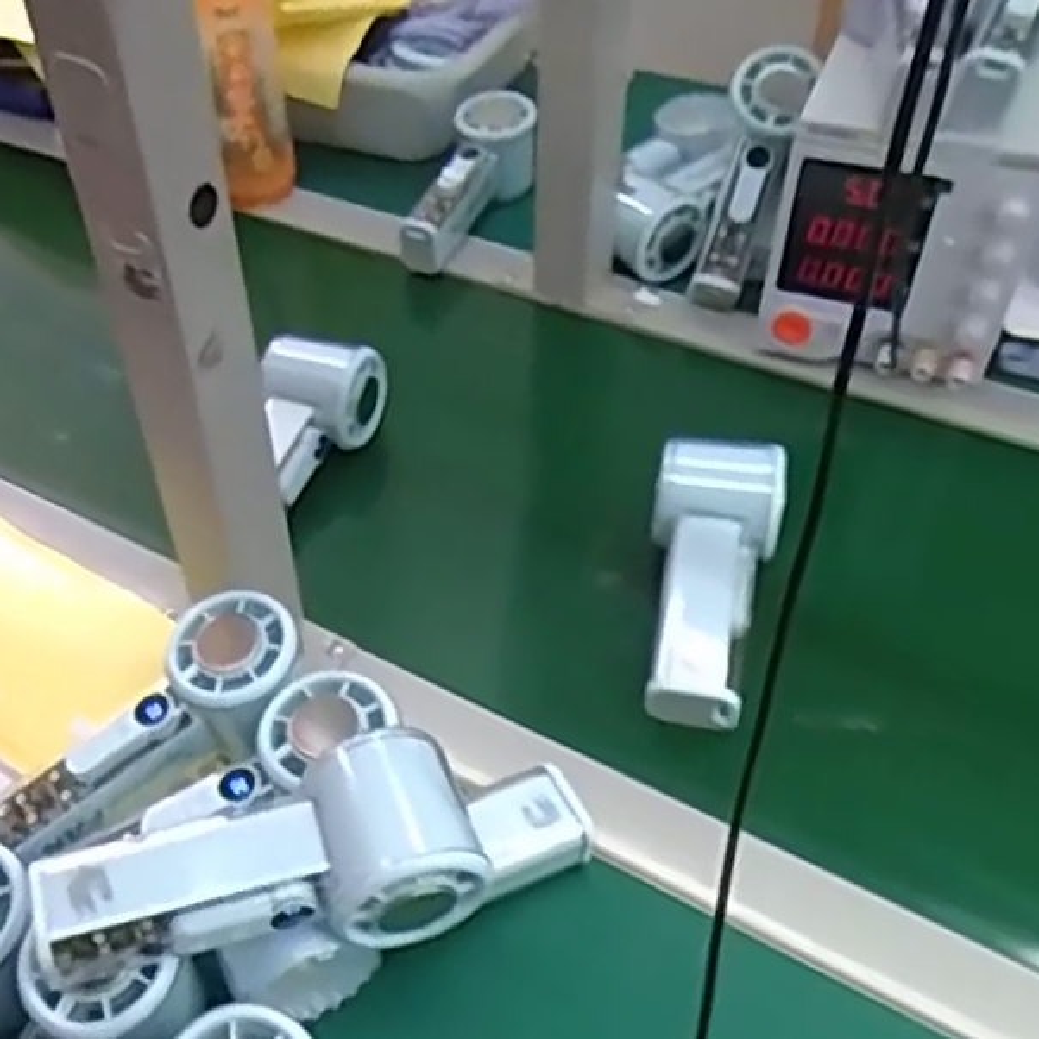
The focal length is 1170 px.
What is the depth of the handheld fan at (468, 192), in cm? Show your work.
Edge pixels: (520, 93), (432, 275)
Physical size: about 14.2 cm
Size in the image = sqrt((520 - 432)^2 + (275 - 93)^2) = 202 px
Depth = focal length * physical size / size in the image = 1170 * 14.2 / 202 = 82.2 cm
